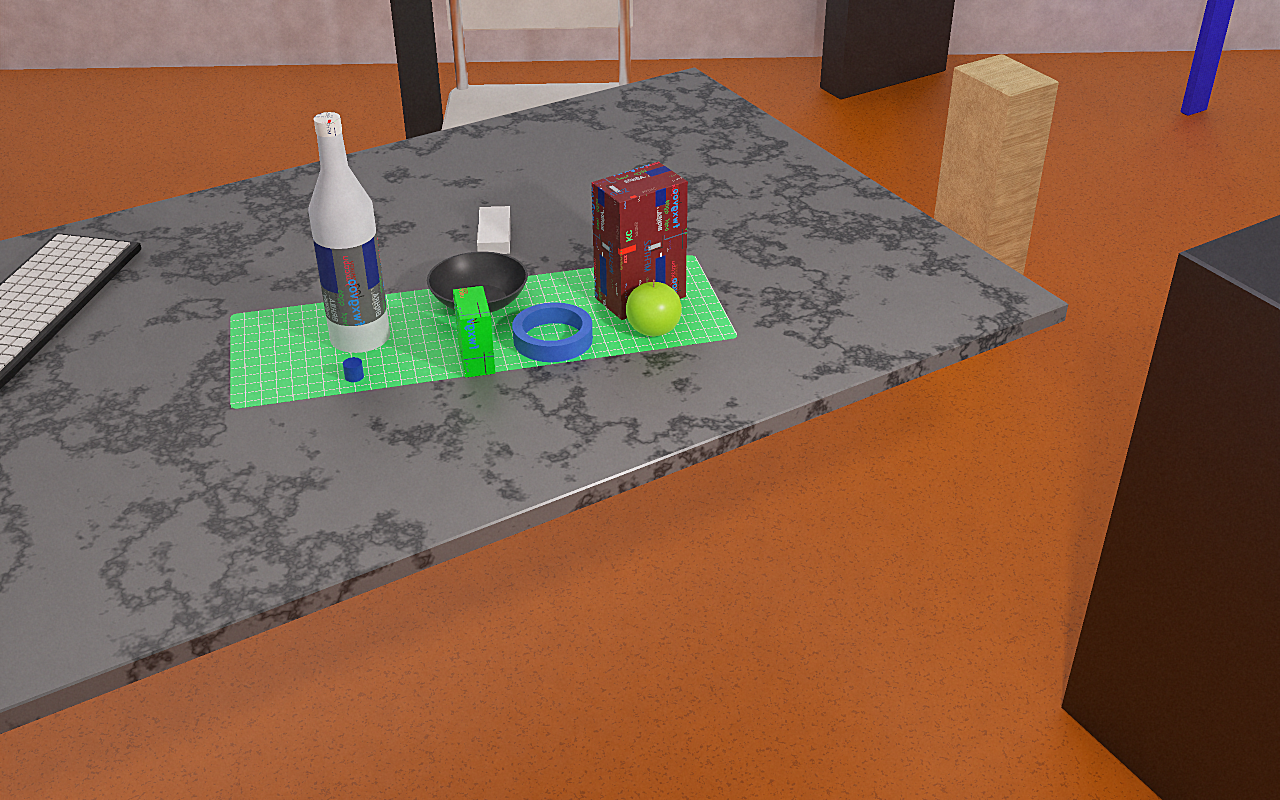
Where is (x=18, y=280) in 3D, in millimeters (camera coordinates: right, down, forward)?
(-831, -160, 1852)

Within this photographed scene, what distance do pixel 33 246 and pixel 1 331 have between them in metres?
0.248

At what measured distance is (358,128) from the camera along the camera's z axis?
162.29 inches

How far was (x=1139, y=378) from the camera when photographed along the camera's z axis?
3.072m

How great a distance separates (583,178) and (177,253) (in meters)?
0.602

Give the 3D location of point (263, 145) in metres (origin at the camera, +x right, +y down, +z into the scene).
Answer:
(-1.096, -0.741, 4.035)

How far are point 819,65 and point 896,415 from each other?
6.151 ft

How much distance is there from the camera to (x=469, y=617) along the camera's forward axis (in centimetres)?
249.3

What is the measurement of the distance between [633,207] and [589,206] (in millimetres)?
344

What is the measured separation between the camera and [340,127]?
1594 mm

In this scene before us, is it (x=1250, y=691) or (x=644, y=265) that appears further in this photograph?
(x=1250, y=691)

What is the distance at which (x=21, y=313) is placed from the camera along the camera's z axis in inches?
70.33

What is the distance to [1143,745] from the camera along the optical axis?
7.080ft

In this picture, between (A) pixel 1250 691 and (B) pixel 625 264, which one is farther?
(A) pixel 1250 691

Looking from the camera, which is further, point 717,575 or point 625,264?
point 717,575

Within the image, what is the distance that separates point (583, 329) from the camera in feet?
5.690

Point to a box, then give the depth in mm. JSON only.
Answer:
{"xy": [638, 233], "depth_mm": 1734}

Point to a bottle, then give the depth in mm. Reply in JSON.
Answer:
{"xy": [346, 247], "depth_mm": 1650}

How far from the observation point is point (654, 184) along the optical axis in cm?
172.9
